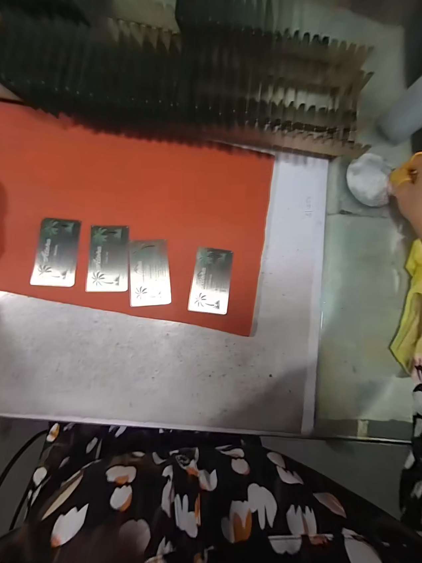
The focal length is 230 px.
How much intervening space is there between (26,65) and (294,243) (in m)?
0.373

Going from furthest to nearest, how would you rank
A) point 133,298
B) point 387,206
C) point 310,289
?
point 387,206, point 310,289, point 133,298

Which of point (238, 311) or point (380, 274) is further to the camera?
point (380, 274)

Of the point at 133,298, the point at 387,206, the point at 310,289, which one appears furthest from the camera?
the point at 387,206

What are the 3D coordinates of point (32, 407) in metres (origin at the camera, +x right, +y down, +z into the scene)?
(-0.213, 0.151, 0.278)

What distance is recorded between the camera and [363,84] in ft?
1.122

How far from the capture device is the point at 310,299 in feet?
1.085

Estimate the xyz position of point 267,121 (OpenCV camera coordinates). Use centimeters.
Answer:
(8.6, -24.5, 35.6)

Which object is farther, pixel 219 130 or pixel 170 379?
pixel 219 130

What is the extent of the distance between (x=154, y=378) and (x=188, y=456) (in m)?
0.107

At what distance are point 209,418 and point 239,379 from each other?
0.205 ft

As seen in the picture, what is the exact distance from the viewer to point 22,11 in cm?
25.8

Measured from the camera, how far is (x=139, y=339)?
11.94 inches

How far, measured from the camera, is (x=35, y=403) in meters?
0.280

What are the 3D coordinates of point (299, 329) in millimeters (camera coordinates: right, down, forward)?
(123, 67, 324)

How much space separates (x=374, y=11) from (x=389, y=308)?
2.235ft

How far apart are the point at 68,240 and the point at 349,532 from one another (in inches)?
14.96

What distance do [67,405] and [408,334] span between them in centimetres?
45.9

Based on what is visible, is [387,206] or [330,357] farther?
[387,206]

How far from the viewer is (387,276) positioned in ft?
1.162

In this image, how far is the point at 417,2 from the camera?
477 mm

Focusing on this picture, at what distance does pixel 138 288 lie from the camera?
30.3 cm

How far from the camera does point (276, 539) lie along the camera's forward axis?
0.157m
